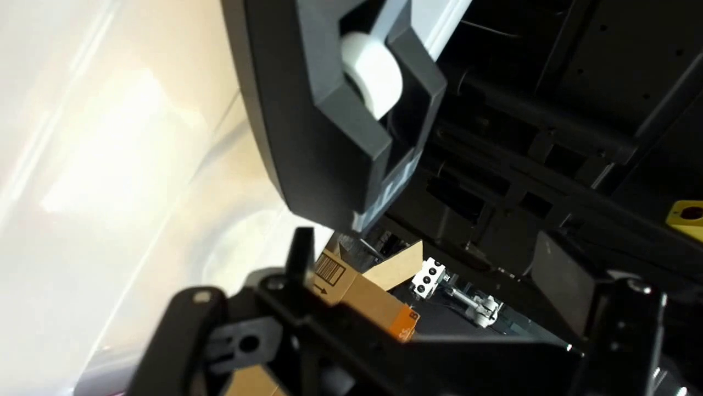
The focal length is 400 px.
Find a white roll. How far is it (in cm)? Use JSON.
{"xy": [372, 69], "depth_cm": 15.3}
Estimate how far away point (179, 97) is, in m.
0.16
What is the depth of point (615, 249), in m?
0.80
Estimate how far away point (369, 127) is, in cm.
15.3
